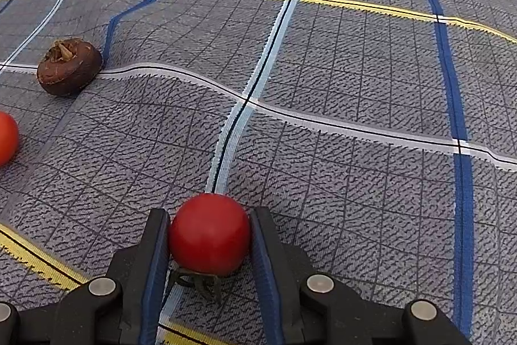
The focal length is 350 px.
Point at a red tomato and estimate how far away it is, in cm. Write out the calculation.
Pixel: (210, 230)
Edge pixels: (203, 272), (216, 194)
Size in the image = √((216 − 203)² + (272 − 194)²) = 79 px
Real size ≈ 2.6 cm
Depth = focal length × real size ÷ size in the image = 350 × 2.6 ÷ 79 = 11.5 cm
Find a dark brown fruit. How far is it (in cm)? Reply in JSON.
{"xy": [71, 62], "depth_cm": 18.8}
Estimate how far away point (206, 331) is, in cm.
10.7
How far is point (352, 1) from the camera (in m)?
0.216
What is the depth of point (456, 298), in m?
0.091
